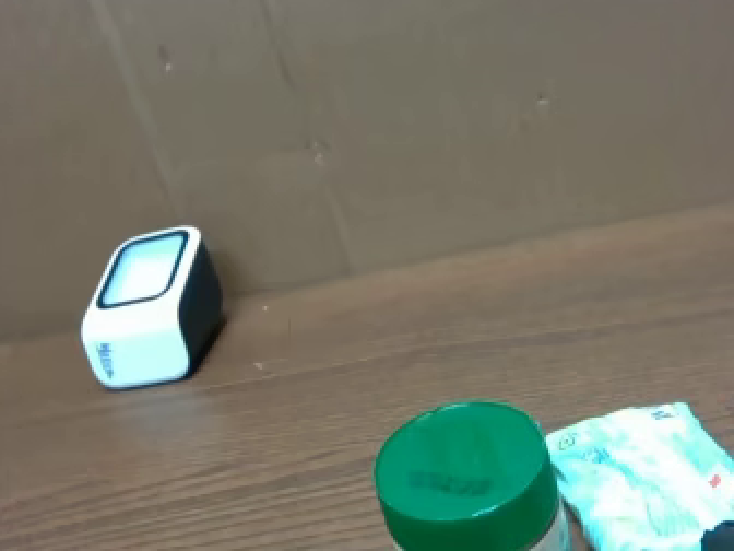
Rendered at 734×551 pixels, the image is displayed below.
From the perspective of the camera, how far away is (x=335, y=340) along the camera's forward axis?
0.555 m

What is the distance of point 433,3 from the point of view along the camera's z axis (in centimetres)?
54.6

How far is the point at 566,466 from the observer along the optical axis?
33.5 cm

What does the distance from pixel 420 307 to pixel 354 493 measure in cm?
20.8

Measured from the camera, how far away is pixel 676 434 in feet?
1.049

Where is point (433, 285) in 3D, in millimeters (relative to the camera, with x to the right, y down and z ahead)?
(55, 8, 592)

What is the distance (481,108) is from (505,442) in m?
0.373

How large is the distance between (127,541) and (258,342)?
217 millimetres

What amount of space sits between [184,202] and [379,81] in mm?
217

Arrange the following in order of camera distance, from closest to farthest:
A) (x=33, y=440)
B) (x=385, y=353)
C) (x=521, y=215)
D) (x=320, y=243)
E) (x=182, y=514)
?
(x=182, y=514)
(x=385, y=353)
(x=33, y=440)
(x=521, y=215)
(x=320, y=243)

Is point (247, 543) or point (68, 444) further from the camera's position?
point (68, 444)

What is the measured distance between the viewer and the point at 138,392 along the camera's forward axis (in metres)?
0.570

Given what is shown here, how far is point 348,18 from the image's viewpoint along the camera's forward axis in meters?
0.563

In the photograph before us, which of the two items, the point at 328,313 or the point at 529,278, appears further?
the point at 328,313

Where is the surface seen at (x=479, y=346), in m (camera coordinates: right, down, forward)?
(0.077, 0.049, 0.486)

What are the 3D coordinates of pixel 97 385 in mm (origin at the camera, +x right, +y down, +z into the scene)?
(-231, 95, 601)

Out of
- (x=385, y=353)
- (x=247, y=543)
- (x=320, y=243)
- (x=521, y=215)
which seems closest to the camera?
(x=247, y=543)

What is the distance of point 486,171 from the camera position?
0.599m

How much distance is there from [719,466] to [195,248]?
43.4 cm

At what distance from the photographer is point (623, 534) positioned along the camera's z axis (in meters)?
0.278

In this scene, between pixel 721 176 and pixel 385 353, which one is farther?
pixel 721 176

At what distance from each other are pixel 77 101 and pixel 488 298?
40.4cm

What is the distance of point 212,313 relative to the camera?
0.617m
